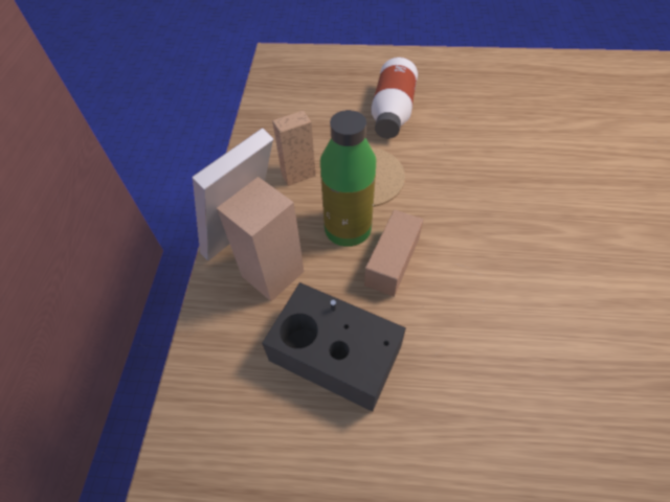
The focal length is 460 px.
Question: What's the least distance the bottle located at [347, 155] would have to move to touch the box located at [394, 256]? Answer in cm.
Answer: 1.8 centimetres

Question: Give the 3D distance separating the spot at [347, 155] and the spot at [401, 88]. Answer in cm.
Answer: 21.3 centimetres

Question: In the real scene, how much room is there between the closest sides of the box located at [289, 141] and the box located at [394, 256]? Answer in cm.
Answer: 11.4 centimetres

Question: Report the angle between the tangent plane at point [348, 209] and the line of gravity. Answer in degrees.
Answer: 0°

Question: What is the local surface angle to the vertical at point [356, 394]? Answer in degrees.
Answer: 1°

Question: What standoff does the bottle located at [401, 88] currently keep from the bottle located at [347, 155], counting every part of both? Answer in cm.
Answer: 10.8 centimetres

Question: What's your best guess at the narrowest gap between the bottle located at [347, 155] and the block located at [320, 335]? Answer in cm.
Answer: 7.6 centimetres

